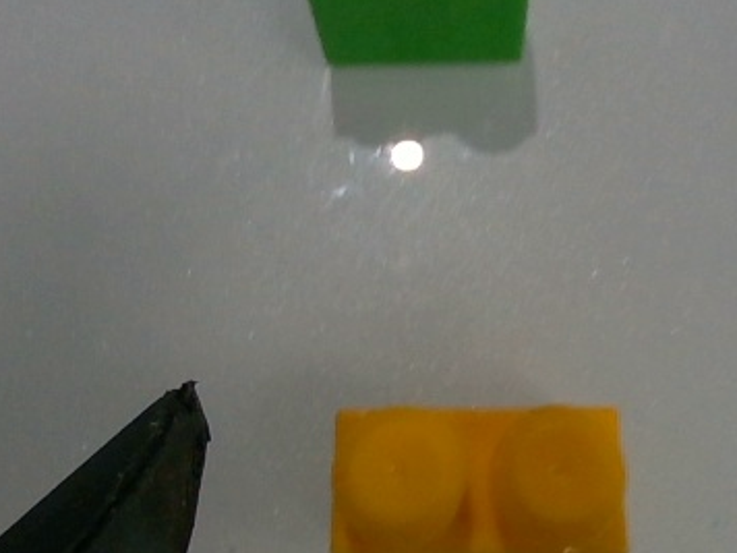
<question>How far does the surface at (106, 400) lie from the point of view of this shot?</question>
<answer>Roughly 24.3 centimeters from the viewpoint.</answer>
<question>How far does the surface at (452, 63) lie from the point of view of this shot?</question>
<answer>Roughly 26.7 centimeters from the viewpoint.</answer>
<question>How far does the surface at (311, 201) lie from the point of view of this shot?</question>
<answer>Roughly 25.6 centimeters from the viewpoint.</answer>
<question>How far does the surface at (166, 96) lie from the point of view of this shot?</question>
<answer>Roughly 27.4 centimeters from the viewpoint.</answer>
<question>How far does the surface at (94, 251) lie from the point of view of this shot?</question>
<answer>Roughly 25.9 centimeters from the viewpoint.</answer>
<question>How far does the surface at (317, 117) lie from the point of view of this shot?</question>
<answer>Roughly 26.6 centimeters from the viewpoint.</answer>
